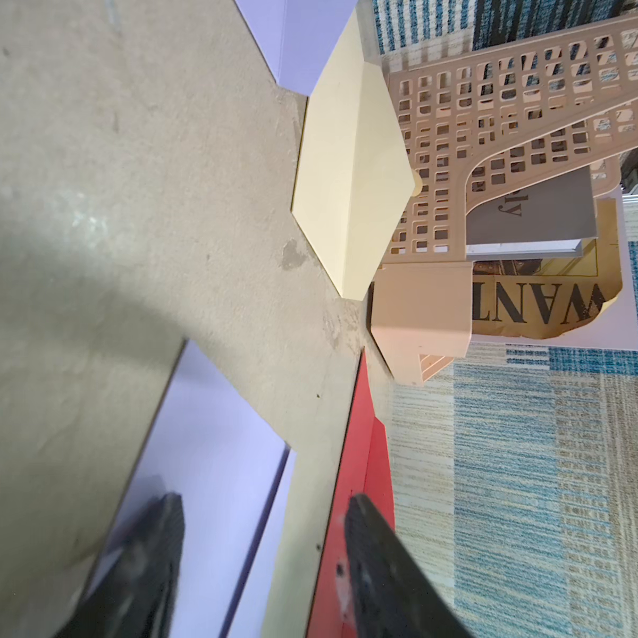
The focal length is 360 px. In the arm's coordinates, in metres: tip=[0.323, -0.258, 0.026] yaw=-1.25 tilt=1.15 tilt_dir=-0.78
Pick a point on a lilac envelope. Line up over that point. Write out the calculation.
Lilac envelope: pixel (296, 30)
Where the gripper would land: (209, 494)
Gap right in the picture ≈ 0.073 m
Gap up in the picture ≈ 0.166 m
Picture right, in the arm's axes = (cos(yaw), sin(yaw)) = (cos(-1.25), sin(-1.25)) = (0.315, -0.949)
Picture up, in the arm's axes = (-sin(yaw), cos(yaw)) = (0.949, 0.315)
Move = gap right × picture right + gap up × picture up = 0.073 × (0.315, -0.949) + 0.166 × (0.949, 0.315) = (0.181, -0.017) m
Goal = tip + move = (0.323, -0.258) + (0.181, -0.017) = (0.504, -0.275) m
Distance to move = √(0.181² + (-0.017)²) = 0.182 m
Lined up to begin with (within 0.02 m)? 0.182 ≥ 0.02, so no
